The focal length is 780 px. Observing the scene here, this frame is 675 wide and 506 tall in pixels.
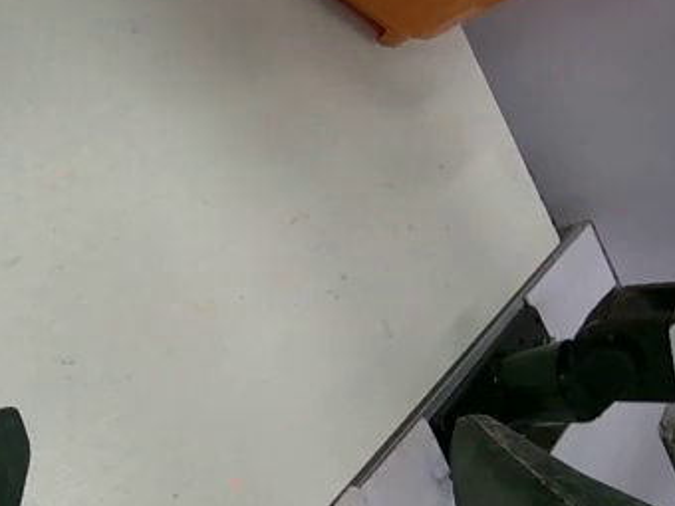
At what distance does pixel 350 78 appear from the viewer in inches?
23.91

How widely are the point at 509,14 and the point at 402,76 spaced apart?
7.93 inches

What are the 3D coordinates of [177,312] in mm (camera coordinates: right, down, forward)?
(-87, 32, 416)

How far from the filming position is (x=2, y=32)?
388mm

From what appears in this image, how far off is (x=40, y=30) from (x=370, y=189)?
0.26m

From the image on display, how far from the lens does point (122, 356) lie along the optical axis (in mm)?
381

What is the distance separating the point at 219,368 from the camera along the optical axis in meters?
0.43

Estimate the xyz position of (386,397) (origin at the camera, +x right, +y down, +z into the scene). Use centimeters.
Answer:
(3.2, 9.9, 52.6)

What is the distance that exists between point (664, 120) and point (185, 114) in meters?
0.50

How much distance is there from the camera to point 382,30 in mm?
659

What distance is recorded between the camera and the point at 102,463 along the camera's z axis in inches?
13.92

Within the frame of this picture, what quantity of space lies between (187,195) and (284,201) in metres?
0.08

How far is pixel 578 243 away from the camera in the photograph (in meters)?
0.82

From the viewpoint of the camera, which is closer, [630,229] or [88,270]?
[88,270]

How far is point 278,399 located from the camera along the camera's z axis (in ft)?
1.48

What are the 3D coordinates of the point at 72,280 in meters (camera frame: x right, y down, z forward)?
(-0.130, 0.013, 0.373)

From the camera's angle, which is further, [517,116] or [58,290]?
[517,116]

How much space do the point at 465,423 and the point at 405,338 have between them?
0.42m

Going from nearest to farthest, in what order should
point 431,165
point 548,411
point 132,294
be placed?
point 132,294 → point 548,411 → point 431,165

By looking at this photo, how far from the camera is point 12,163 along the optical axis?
1.211 ft

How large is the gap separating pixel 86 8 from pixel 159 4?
0.06 metres

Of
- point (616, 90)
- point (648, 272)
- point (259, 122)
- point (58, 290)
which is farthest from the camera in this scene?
point (648, 272)

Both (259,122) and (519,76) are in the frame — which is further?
(519,76)
